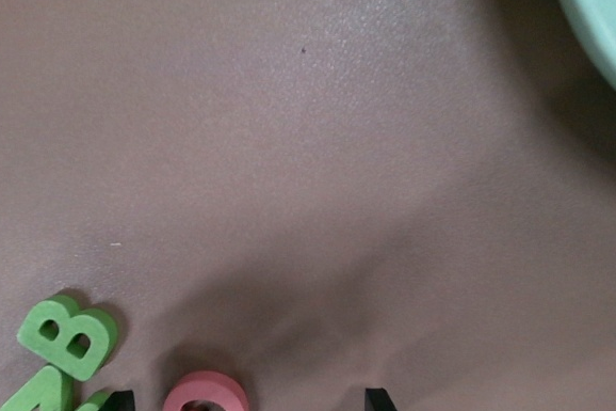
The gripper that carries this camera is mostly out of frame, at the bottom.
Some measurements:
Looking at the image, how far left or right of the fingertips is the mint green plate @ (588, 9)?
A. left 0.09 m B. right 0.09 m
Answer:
B. right 0.09 m
